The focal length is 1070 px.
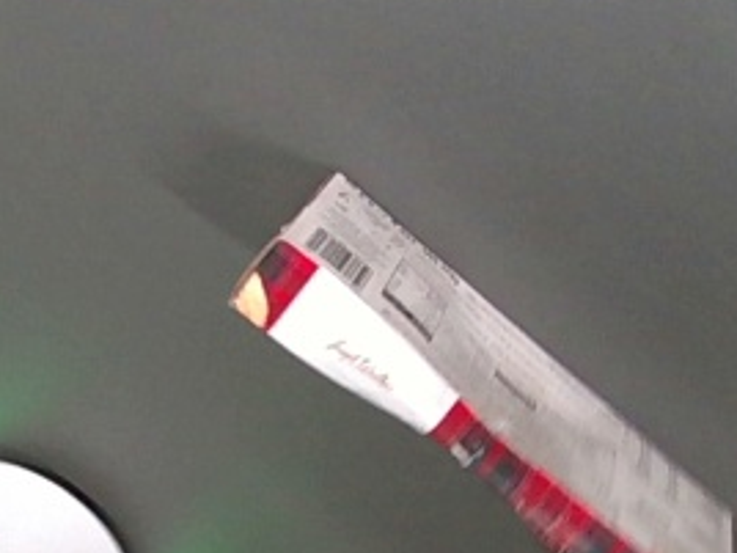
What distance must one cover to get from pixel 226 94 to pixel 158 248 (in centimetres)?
9.1

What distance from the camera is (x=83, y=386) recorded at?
0.579m

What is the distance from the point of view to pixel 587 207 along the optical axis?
0.454 m

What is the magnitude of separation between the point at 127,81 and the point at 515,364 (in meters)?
0.216

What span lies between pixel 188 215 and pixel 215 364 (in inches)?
3.25

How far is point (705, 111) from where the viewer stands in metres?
0.425

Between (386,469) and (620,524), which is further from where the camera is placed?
(386,469)

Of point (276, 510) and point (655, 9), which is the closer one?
point (655, 9)

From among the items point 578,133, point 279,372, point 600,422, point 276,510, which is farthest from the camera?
point 276,510

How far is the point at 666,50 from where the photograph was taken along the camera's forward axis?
1.377 feet

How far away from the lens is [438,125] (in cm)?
45.7

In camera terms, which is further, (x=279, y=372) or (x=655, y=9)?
(x=279, y=372)

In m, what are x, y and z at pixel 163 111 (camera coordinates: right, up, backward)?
(-0.095, 0.075, -0.491)

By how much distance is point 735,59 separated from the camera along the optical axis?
0.415m

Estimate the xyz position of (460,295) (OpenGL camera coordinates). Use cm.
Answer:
(4.0, -0.9, -47.7)

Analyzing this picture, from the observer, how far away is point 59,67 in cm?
49.7

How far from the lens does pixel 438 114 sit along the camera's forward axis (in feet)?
1.490

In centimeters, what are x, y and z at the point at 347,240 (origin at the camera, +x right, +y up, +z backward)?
(-0.9, 1.4, -44.0)

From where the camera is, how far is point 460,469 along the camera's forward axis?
1.738 feet

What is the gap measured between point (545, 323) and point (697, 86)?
0.390ft

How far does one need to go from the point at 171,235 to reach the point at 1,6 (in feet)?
0.429

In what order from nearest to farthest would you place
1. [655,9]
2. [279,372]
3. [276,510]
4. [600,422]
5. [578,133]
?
[655,9] < [578,133] < [600,422] < [279,372] < [276,510]

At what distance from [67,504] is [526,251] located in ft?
1.033
